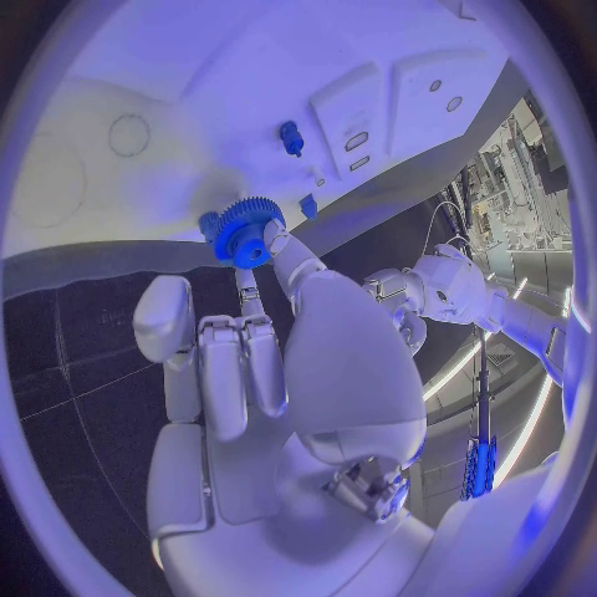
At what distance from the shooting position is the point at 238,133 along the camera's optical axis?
8.6 centimetres

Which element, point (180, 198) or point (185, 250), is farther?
point (185, 250)

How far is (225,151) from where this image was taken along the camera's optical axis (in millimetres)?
94

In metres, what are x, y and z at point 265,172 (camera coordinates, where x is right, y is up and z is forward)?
(-0.024, 0.091, 0.133)

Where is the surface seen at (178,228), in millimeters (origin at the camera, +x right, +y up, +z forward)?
(-114, 57, 140)

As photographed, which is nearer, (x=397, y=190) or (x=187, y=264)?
(x=187, y=264)

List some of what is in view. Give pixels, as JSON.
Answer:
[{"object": "gear", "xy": [245, 230]}]

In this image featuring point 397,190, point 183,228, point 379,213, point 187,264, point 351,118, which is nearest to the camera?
point 351,118

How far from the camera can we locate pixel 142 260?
147 mm

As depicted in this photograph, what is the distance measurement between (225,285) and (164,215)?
71.9 cm

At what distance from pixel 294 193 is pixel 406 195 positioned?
0.348 m

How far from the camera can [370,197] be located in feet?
0.930

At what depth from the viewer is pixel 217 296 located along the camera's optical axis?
741mm

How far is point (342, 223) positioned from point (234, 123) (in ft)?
1.118

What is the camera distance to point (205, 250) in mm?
214

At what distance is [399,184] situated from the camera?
264mm

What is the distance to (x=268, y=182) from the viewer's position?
14.7 centimetres

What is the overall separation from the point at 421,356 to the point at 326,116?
4.342ft
